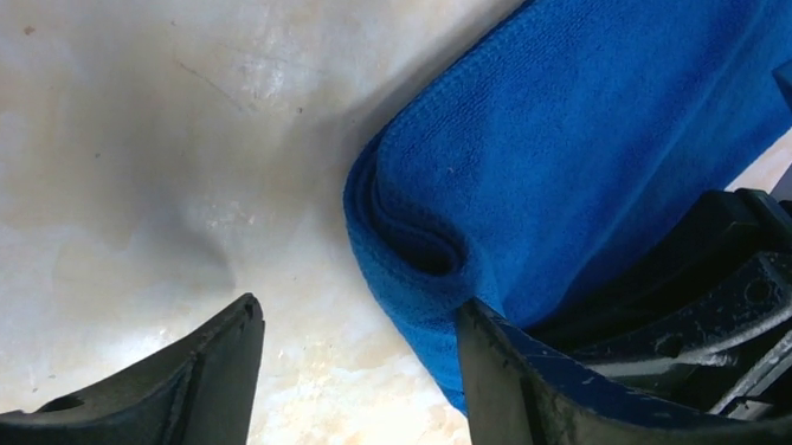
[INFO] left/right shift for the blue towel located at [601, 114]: right: 8.9 cm
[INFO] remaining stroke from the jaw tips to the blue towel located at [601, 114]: 7.3 cm
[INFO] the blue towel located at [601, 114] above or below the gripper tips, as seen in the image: above
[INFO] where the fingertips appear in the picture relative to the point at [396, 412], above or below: above
